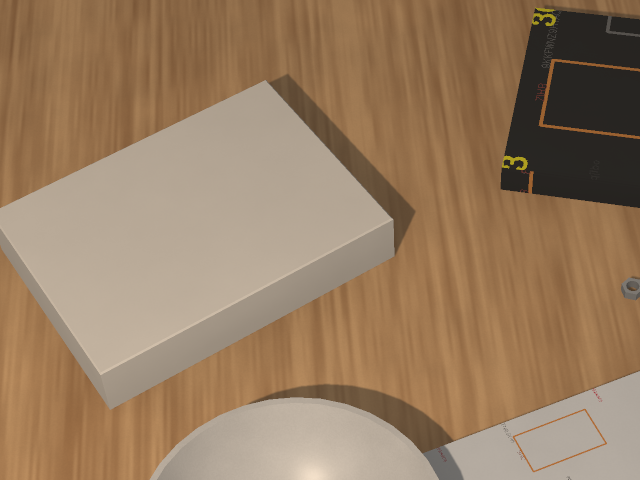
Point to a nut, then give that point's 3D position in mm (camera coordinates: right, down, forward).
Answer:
(629, 293), at (154, 27, 780)

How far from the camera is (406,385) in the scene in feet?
2.486

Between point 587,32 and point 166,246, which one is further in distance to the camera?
point 587,32

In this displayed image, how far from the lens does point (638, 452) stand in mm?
713

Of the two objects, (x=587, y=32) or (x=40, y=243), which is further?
(x=587, y=32)

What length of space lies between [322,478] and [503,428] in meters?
0.087

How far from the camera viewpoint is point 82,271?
0.774 meters

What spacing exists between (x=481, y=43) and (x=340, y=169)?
0.151 m

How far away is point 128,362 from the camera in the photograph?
74.0cm

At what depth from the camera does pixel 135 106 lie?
0.890 metres

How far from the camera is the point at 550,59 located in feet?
2.865

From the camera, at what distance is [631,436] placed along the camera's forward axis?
719 millimetres

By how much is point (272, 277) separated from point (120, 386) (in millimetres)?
90

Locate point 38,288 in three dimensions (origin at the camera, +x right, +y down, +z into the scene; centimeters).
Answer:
(-14.0, 2.4, 77.8)

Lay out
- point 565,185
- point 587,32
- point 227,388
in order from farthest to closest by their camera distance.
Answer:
point 587,32
point 565,185
point 227,388

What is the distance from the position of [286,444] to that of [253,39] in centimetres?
29.4

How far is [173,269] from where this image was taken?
0.772 metres

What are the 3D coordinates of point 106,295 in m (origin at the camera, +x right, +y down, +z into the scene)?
(-0.104, 0.027, 0.764)
